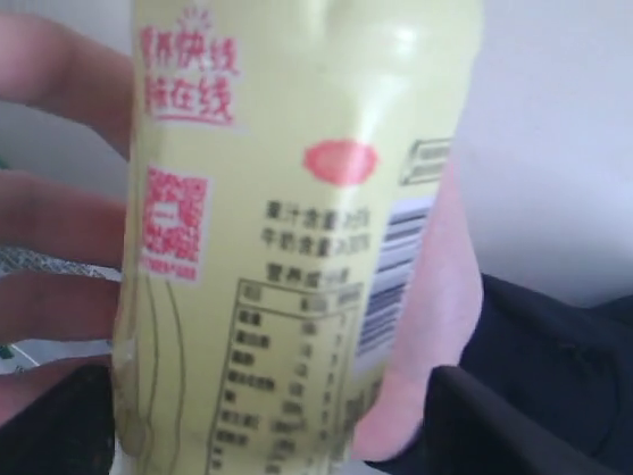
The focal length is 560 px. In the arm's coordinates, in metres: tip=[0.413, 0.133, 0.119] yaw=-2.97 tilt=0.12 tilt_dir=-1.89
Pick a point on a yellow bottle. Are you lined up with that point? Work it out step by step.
Yellow bottle: pixel (296, 119)
Going straight down, the gripper lands at: (265, 399)
Error right in the image: about 0.000 m
Error up in the image: about 0.059 m
Image right, in the arm's axes = (cos(yaw), sin(yaw)) = (cos(-2.97), sin(-2.97)) = (-0.985, -0.171)
Image up, in the arm's axes = (-sin(yaw), cos(yaw)) = (0.171, -0.985)
Move = error right * image right + error up * image up = 0.000 * (-0.985, -0.171) + 0.059 * (0.171, -0.985) = (0.010, -0.058) m
New position = tip + move = (0.413, 0.133) + (0.010, -0.058) = (0.423, 0.075) m
Length of the move = sqrt(0.010^2 + (-0.058)^2) = 0.059 m
Lined up (within 0.02 m)? 0.059 >= 0.02, so no
